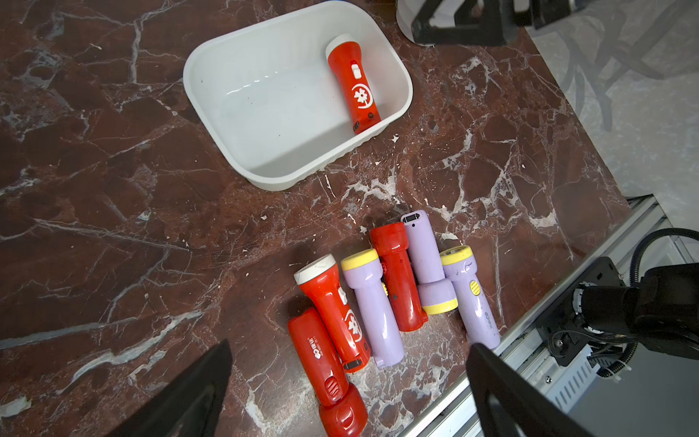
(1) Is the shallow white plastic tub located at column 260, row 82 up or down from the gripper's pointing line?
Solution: up
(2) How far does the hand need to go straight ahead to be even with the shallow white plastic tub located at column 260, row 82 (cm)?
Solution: 30.4 cm
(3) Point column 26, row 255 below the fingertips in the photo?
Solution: no
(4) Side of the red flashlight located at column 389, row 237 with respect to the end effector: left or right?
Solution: right
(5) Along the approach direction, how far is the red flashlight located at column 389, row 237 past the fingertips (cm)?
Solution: 18.7 cm
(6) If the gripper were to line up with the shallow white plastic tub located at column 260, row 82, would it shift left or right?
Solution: left
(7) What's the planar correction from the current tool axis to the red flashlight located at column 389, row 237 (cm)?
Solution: right by 5.0 cm; down by 6.3 cm
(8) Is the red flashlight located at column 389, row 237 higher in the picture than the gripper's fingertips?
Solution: yes
